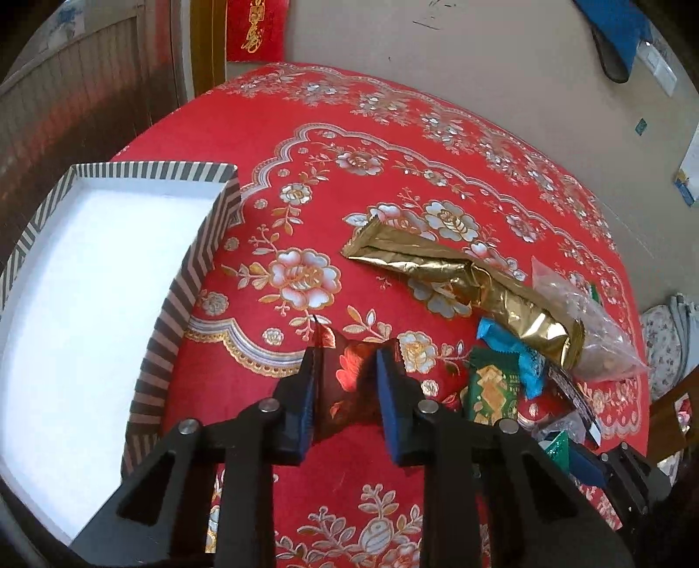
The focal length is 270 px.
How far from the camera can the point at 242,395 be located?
133mm

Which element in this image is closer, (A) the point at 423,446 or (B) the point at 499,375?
(A) the point at 423,446

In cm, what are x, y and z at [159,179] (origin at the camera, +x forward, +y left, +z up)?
(16.9, 15.5, 9.1)

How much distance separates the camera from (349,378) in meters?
0.118

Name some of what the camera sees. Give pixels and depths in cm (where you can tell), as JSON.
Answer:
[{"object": "beige wall", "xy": [436, 35]}, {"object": "striped box", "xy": [191, 280], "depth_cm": 13.8}, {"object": "dark red packet", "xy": [349, 383], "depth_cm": 11.7}, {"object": "red floral cloth", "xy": [392, 131], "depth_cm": 30.1}]

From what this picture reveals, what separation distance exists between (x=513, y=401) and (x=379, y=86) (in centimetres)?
52.4

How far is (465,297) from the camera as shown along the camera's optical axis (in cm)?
16.2

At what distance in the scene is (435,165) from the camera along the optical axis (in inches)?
11.01

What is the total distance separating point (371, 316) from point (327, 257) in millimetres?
52

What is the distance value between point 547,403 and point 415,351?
0.436 ft

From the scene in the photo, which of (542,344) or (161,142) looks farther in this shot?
(161,142)

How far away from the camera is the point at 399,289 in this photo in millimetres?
185

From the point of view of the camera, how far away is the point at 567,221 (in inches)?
12.08

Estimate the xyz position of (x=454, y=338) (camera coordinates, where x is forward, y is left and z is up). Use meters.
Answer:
(0.174, -0.075, -0.035)

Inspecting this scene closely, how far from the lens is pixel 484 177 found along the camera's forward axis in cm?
29.5

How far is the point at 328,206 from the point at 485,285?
13.3 centimetres

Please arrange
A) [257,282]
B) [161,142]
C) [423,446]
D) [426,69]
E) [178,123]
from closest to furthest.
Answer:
[423,446] < [257,282] < [161,142] < [178,123] < [426,69]

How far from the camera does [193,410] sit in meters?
0.122
